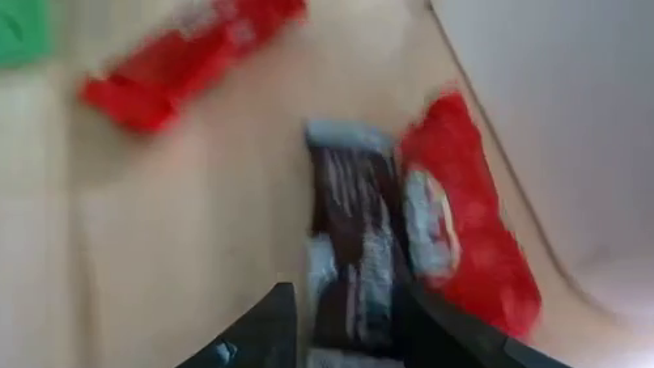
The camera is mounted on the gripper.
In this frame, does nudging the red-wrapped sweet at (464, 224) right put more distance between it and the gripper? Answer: Yes
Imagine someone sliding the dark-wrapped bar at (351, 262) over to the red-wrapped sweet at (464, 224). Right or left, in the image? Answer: Right
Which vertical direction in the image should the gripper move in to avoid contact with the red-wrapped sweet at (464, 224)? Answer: Down
